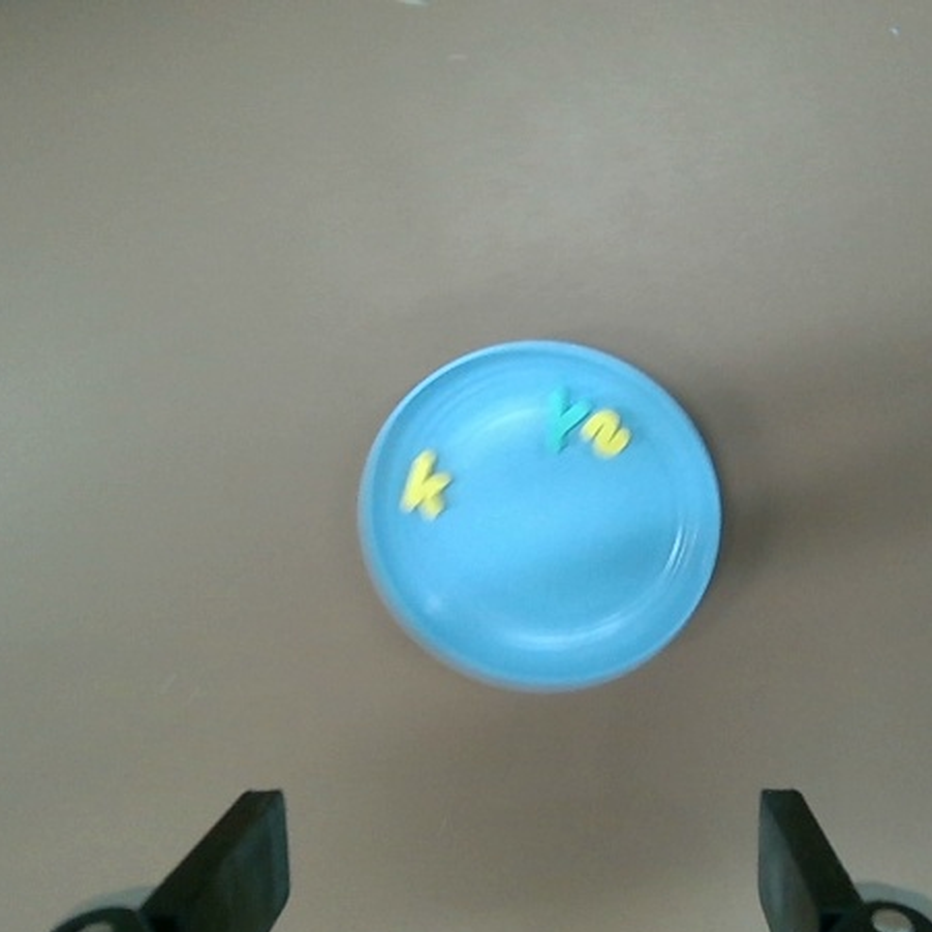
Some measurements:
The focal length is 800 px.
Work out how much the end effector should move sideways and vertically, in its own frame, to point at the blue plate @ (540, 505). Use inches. 0.4 in left / 1.4 in up.
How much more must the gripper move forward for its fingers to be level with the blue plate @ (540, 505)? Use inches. About 11.6 in.
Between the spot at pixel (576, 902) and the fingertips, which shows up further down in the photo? The spot at pixel (576, 902).
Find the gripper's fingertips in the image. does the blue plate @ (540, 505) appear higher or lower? Higher.
